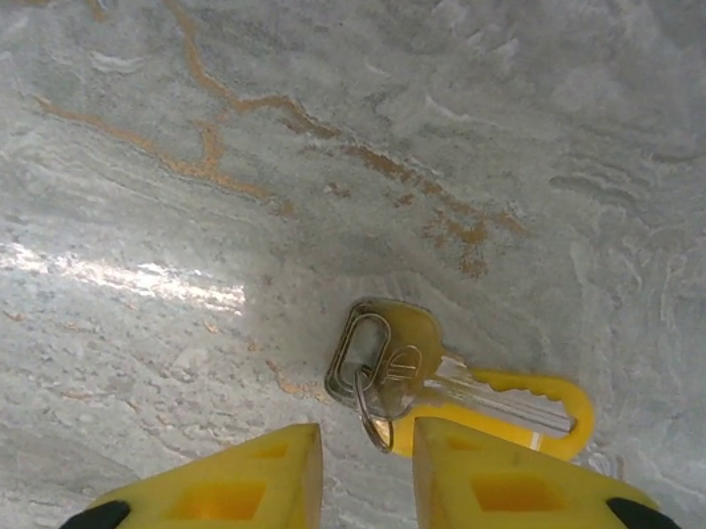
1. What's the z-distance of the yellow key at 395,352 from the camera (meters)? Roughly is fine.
0.11 m
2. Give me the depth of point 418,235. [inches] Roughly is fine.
4 in
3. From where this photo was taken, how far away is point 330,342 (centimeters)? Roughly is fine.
11 cm
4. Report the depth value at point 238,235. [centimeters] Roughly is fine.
10 cm
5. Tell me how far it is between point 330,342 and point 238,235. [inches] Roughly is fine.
1 in
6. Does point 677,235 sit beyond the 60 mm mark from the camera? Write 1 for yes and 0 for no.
1
